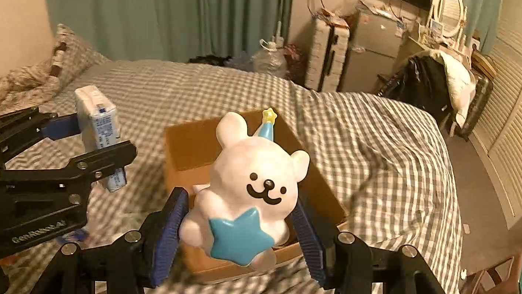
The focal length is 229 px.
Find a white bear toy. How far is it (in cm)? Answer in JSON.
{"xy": [254, 185], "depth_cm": 8.5}
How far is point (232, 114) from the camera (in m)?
0.114
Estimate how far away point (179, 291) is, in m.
0.248
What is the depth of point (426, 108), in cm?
83.8
